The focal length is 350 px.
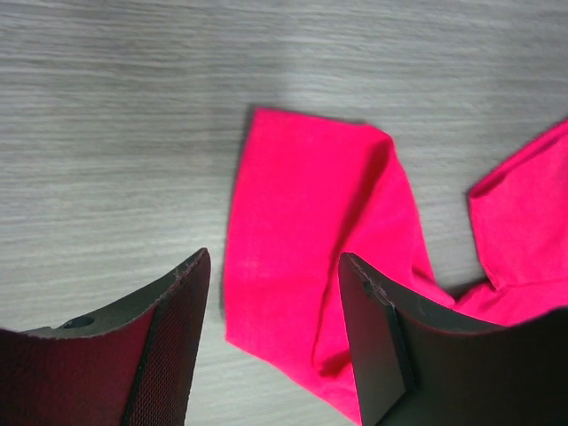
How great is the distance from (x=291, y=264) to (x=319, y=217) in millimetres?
36

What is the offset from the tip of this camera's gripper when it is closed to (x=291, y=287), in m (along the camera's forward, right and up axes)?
(0.091, 0.008, -0.032)

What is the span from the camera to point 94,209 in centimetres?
18.7

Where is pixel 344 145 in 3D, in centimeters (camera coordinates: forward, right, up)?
(20.8, 3.6, 4.1)

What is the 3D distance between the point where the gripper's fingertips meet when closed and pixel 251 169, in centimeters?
6.9

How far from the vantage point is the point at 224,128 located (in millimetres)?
189

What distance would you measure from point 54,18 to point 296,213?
0.154 m

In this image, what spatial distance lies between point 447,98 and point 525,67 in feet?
0.191

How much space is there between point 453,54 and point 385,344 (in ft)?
0.627

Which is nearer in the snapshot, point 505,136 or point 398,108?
point 398,108

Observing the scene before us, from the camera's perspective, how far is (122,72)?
16.6cm

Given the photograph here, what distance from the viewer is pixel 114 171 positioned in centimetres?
18.3

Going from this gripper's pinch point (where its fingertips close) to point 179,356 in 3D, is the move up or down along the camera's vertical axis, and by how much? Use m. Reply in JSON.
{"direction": "down", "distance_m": 0.024}

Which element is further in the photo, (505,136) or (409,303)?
(505,136)

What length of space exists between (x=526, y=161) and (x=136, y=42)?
26.3 cm

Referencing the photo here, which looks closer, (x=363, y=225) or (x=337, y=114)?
(x=337, y=114)

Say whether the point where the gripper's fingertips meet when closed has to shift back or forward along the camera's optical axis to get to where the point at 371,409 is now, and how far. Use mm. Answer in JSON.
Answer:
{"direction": "back", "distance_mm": 49}

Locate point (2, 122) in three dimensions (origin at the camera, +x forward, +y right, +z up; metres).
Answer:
(0.161, -0.132, 0.044)

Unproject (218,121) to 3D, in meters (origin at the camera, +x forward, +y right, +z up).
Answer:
(0.187, -0.035, 0.050)

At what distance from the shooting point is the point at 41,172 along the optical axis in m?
0.174

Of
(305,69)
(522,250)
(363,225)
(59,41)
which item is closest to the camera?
(59,41)

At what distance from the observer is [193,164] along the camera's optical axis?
0.192 m

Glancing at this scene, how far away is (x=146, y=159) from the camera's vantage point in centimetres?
18.5

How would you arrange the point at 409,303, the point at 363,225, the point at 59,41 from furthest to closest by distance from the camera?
the point at 363,225 > the point at 59,41 > the point at 409,303

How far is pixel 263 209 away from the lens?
0.694 ft

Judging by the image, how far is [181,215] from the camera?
0.201 metres

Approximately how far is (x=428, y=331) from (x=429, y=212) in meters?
0.201
